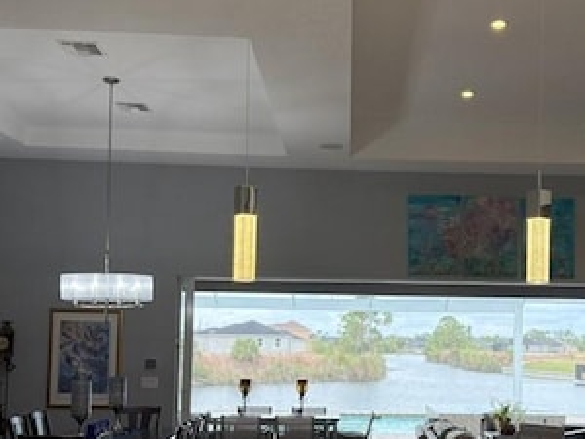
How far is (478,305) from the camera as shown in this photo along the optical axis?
46.9 feet

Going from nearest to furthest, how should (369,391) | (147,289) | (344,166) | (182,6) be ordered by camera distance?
(182,6), (147,289), (344,166), (369,391)

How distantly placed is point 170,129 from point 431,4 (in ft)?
12.9

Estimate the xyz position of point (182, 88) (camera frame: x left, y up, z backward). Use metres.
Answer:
(0.92, 1.10, -7.40)

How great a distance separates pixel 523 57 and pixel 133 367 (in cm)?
513

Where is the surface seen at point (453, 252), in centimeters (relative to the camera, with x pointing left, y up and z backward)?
(-173, -35, -878)

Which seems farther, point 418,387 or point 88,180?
point 418,387

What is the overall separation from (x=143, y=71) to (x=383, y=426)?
999 cm

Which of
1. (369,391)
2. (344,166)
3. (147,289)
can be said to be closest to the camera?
(147,289)

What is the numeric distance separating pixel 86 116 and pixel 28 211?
137 cm

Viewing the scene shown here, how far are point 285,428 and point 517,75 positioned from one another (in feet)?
17.0

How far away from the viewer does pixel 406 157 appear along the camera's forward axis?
837cm

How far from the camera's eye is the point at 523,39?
594 cm

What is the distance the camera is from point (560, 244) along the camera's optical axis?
8606mm

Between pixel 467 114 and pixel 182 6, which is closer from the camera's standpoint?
pixel 182 6

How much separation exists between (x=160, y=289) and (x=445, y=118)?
347cm

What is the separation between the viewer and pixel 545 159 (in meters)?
8.32

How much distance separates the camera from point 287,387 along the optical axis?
46.5 feet

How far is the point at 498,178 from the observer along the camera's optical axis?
8839 mm

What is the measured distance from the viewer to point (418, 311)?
14.3 m

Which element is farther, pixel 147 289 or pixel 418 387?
pixel 418 387

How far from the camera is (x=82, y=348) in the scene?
352 inches

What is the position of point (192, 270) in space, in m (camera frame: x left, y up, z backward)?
(1.05, -0.55, -8.96)
